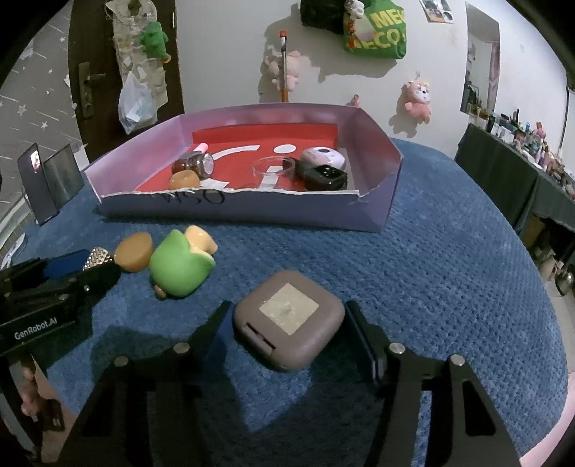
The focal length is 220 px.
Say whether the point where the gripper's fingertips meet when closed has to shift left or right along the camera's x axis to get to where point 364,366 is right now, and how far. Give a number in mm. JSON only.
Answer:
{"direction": "right", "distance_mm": 29}

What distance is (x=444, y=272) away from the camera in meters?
0.140

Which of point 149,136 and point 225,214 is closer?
point 225,214

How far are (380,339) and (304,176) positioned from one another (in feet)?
0.547

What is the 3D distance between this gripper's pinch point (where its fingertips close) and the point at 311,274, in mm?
29

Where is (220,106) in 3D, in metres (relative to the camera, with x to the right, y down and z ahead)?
(-0.418, -0.886, 1.110)

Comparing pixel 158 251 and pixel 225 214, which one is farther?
pixel 225 214

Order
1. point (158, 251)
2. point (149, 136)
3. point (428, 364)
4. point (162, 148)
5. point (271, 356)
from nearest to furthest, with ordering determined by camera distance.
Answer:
1. point (428, 364)
2. point (271, 356)
3. point (158, 251)
4. point (149, 136)
5. point (162, 148)

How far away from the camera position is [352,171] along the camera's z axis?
252 millimetres

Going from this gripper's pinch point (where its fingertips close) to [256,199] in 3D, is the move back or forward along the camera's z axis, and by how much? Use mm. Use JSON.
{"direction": "forward", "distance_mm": 25}

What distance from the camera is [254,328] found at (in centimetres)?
10.0

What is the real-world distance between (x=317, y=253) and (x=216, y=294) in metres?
0.075

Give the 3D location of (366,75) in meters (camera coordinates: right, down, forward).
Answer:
(0.425, -0.946, 0.869)

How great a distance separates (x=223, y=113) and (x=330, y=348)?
0.366 m

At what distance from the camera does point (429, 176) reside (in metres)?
0.258

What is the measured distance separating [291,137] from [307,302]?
29.2 centimetres

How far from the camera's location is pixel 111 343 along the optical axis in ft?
0.337

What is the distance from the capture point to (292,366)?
3.56 inches

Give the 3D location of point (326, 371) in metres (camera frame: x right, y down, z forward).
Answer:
(0.019, 0.062, 0.099)

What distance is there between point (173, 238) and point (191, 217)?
0.229 feet

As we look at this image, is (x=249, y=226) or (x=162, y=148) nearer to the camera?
(x=249, y=226)

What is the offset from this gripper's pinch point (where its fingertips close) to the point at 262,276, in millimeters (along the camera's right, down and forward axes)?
(-18, -19, 15)

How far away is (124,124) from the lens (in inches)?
25.09

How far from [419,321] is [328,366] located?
0.064 metres

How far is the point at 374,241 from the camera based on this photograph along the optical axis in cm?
16.4

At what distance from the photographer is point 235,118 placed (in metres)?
0.311

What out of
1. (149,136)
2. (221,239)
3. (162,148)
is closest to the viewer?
(221,239)
